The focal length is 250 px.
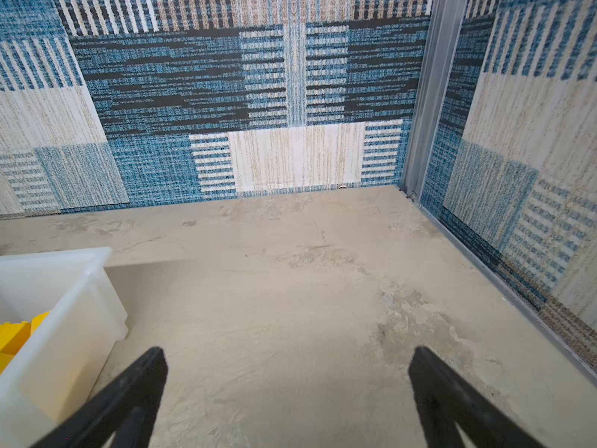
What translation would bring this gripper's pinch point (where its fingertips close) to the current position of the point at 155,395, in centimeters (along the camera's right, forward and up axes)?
(-4.5, -0.9, -0.7)

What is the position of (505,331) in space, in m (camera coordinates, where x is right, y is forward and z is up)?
(0.190, 0.242, -0.092)

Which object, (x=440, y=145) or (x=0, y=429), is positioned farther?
(x=440, y=145)

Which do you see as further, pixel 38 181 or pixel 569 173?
pixel 38 181

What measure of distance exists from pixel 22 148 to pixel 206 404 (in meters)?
0.510

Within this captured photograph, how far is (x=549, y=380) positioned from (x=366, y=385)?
14.2 cm

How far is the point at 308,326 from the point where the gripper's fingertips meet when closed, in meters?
0.159

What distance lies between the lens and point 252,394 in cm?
19.9

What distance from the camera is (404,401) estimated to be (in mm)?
195

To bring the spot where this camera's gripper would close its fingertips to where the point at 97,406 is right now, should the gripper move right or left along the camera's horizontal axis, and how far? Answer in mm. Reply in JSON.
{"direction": "left", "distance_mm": 48}

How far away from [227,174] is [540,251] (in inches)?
17.83

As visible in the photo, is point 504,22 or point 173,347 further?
point 504,22

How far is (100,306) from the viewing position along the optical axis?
0.645 ft

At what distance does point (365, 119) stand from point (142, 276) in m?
0.413

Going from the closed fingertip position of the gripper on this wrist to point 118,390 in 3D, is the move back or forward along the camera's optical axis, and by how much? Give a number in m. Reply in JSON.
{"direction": "back", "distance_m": 0.025}

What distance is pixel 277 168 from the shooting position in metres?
0.472

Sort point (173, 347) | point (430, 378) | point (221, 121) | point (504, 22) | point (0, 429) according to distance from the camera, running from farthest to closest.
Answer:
point (221, 121) → point (504, 22) → point (173, 347) → point (0, 429) → point (430, 378)

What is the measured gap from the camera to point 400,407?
19.3 centimetres

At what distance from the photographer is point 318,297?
0.275 meters

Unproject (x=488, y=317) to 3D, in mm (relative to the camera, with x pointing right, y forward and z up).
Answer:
(184, 254, -85)

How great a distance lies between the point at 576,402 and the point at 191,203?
489 millimetres

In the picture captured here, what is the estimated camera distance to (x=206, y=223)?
1.290 feet

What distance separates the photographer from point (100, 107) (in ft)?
1.273

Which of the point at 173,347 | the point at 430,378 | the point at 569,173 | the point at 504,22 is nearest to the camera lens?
the point at 430,378

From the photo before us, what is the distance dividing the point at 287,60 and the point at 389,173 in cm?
26.7

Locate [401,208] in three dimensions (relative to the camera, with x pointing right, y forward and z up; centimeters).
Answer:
(16.9, 42.4, 2.5)

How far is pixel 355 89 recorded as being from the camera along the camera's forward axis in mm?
421
